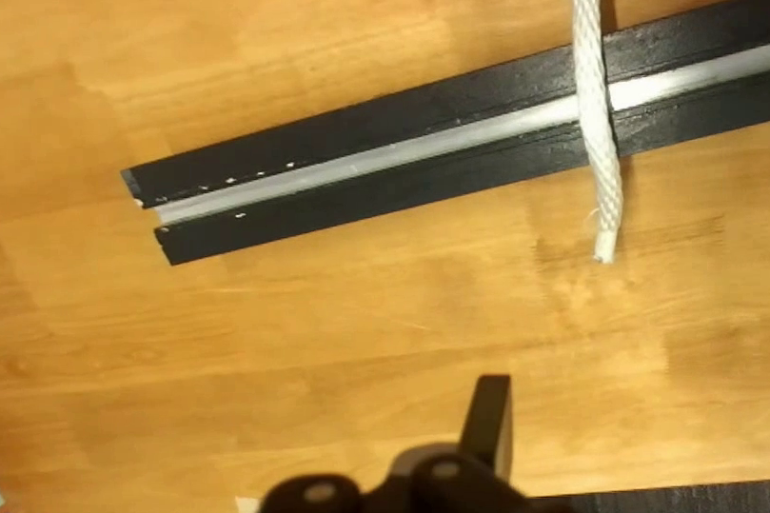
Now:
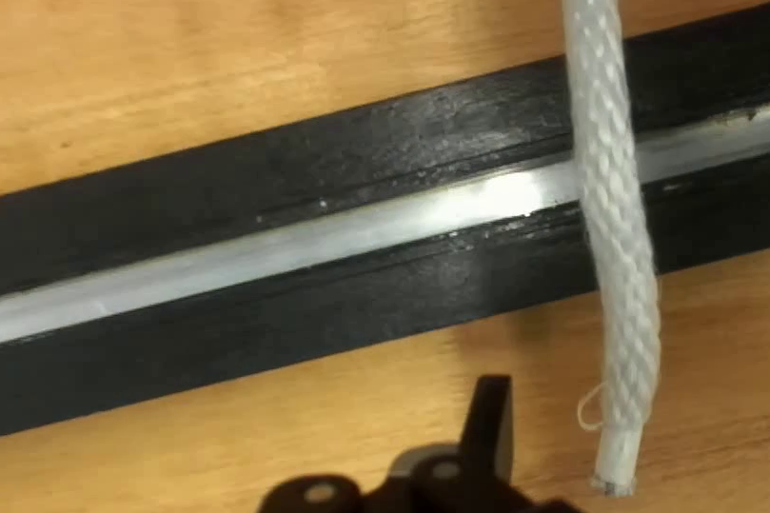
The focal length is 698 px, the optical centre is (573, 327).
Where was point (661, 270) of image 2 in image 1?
[628, 154]
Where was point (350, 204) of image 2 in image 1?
[471, 120]
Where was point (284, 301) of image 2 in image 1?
[442, 168]
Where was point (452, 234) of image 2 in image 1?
[520, 136]
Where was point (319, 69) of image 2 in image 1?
[444, 23]
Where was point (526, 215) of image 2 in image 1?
[558, 126]
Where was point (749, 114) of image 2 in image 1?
[673, 72]
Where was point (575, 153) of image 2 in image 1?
[579, 98]
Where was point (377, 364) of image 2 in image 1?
[484, 191]
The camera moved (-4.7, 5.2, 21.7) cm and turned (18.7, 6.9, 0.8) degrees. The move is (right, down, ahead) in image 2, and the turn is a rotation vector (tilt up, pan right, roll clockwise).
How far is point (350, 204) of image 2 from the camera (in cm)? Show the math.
Match in image 1: (471, 120)
Lens distortion: small
Corrected for the turn = (471, 120) rotated by (-18.7, -6.9, -0.8) degrees = (387, 354)
Parallax in y = 354 - 204 = 150 px
Pixels from centre = 354 - 327 = 27 px
Depth = (focal length * move down - pixels from centre * move ahead) / parallax = (698 * 5.2 - 27 * 21.7) / 150 = (3629.6 - 585.9) / 150 = 3043.7 / 150 = 20.3 cm
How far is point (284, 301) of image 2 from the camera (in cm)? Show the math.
Match in image 1: (442, 168)
Lens distortion: small
Corrected for the turn = (442, 168) rotated by (-18.7, -6.9, -0.8) degrees = (355, 400)
Parallax in y = 400 - 301 = 99 px
Pixels from centre = 400 - 327 = 73 px
Depth = (focal length * move down - pixels from centre * move ahead) / parallax = (698 * 5.2 - 73 * 21.7) / 99 = (3629.6 - 1584.1) / 99 = 2045.5 / 99 = 20.7 cm
